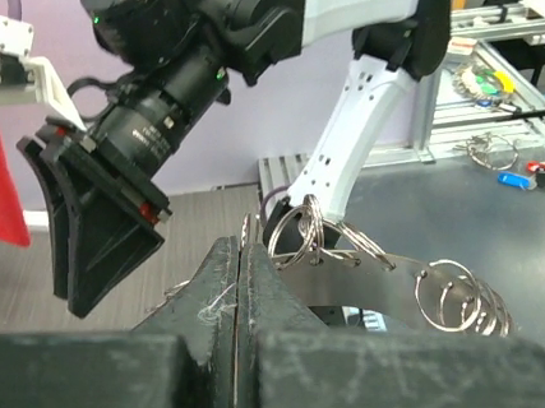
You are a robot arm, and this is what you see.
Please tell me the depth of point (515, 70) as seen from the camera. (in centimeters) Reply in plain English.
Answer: About 111.0 cm from the camera.
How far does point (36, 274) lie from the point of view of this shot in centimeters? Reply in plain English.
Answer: Depth: 74.3 cm.
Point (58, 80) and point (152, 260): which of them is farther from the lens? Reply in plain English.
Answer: Point (152, 260), it's more distant.
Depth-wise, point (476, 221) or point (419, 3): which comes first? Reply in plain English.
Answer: Point (419, 3).
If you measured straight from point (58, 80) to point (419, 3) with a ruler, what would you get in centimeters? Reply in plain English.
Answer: Around 37.4 cm.
